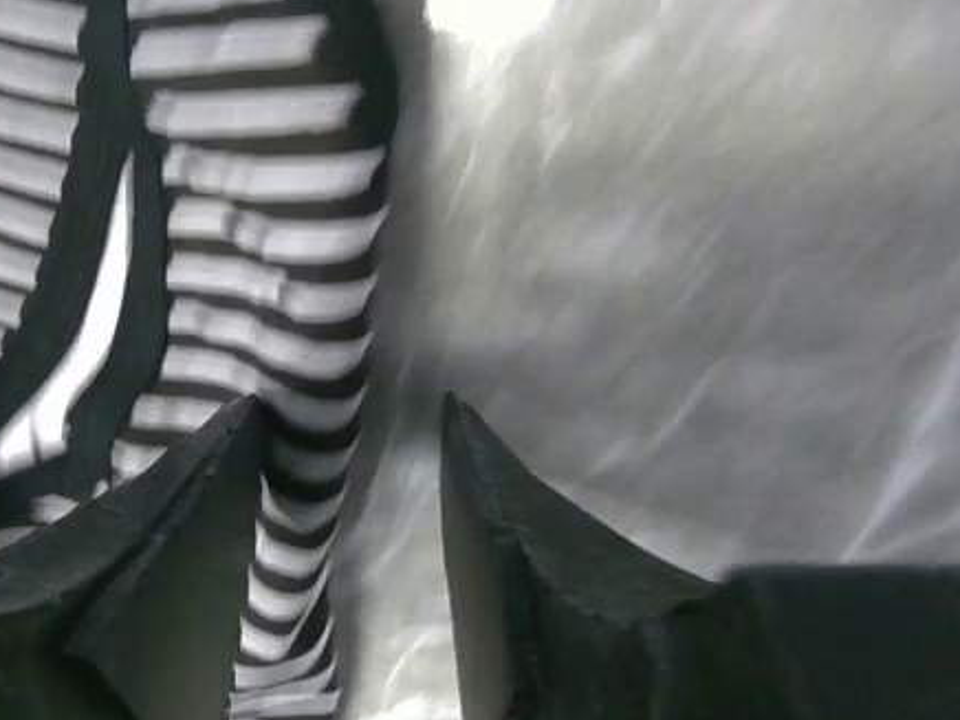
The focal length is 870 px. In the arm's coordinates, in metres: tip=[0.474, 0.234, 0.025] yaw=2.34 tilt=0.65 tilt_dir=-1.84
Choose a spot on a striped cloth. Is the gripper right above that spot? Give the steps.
Striped cloth: pixel (25, 75)
Going straight down, the gripper lands at: (347, 419)
Gap right in the image ≈ -0.060 m
Gap up in the image ≈ 0.056 m
Image right, in the arm's axes = (cos(yaw), sin(yaw)) = (cos(2.34), sin(2.34)) = (-0.696, 0.718)
Image up, in the arm's axes = (-sin(yaw), cos(yaw)) = (-0.718, -0.696)
Move = gap right * image right + gap up * image up = -0.060 * (-0.696, 0.718) + 0.056 * (-0.718, -0.696) = (0.002, -0.082) m
Target = tip + move = (0.474, 0.234) + (0.002, -0.082) = (0.476, 0.152) m
Distance to move = sqrt(0.002^2 + (-0.082)^2) = 0.082 m
Lined up (within 0.02 m)? 0.082 >= 0.02, so no
